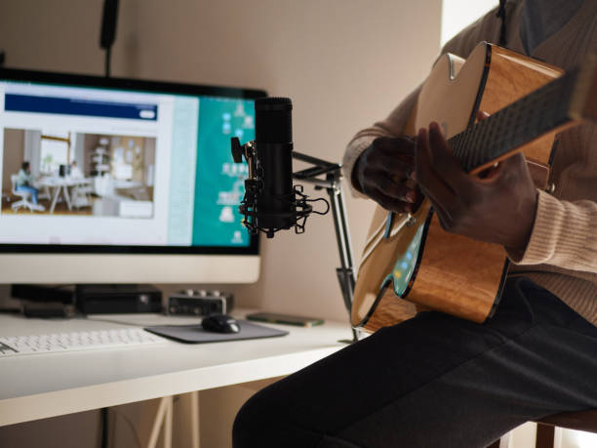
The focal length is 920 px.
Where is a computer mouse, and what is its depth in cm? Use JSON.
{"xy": [220, 324], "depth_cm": 163.9}
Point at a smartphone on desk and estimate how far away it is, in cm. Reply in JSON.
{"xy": [285, 319], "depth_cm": 183.9}
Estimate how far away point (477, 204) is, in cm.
115.9
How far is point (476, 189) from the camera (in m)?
1.157
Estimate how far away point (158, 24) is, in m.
2.204
